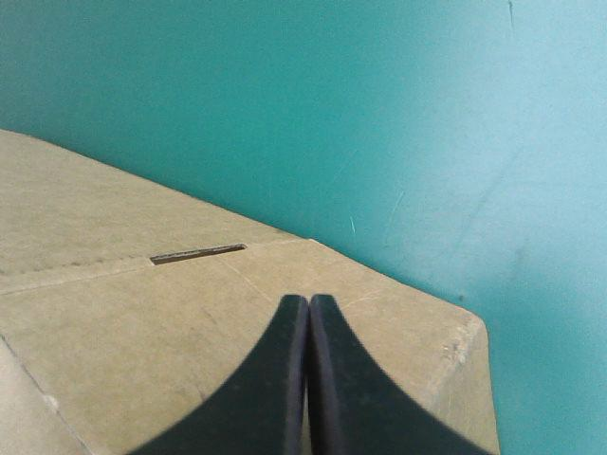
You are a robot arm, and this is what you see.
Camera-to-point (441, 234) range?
I'd say 268 mm.

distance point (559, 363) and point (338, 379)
202 mm or so.

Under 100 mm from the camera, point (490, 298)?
nope

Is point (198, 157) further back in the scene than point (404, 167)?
yep

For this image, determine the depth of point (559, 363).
Close to 235 mm.

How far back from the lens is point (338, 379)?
Somewhere near 80 mm.

